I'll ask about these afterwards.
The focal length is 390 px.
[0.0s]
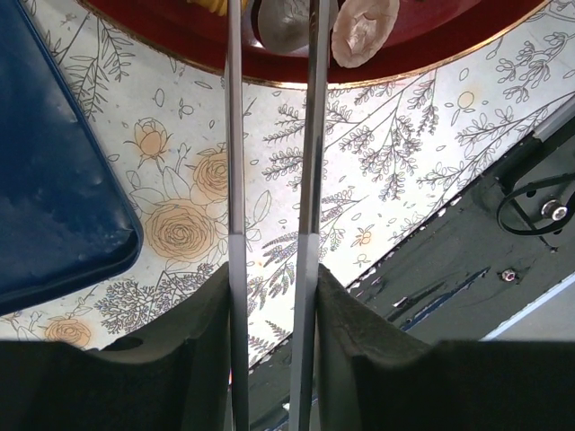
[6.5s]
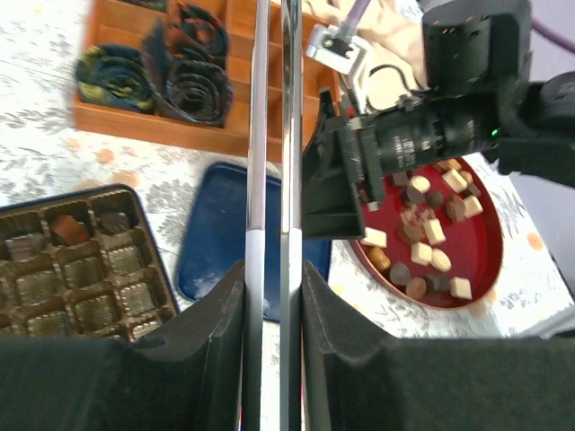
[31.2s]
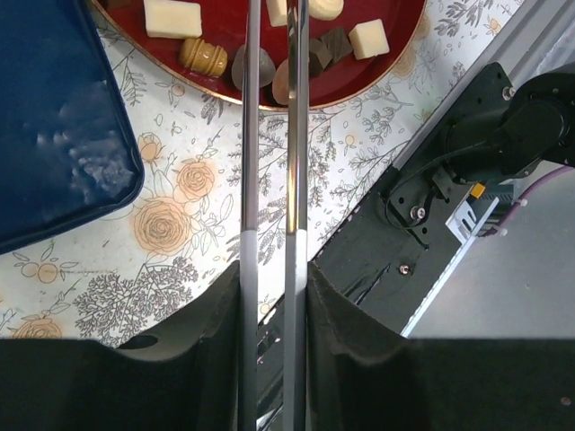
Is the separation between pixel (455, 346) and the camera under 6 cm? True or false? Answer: True.
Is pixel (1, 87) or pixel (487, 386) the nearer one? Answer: Pixel (487, 386).
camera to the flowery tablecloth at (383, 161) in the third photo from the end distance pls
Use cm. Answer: 21.8 cm.
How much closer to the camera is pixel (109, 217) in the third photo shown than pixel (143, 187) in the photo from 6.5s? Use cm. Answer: 20.1 cm.
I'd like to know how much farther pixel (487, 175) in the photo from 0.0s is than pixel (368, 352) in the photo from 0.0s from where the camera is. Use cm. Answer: 16.5 cm.
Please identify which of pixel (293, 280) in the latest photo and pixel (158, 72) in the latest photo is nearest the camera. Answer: Pixel (293, 280) in the latest photo.
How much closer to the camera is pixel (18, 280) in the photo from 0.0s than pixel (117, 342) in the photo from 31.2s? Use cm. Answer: 4.5 cm.
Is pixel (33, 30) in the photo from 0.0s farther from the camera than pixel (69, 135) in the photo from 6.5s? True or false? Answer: False.
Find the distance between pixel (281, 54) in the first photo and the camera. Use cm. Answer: 16.5 cm.
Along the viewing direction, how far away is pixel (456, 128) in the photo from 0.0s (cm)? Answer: 21.5 cm.
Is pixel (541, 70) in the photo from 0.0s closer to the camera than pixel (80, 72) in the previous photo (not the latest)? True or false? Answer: True.
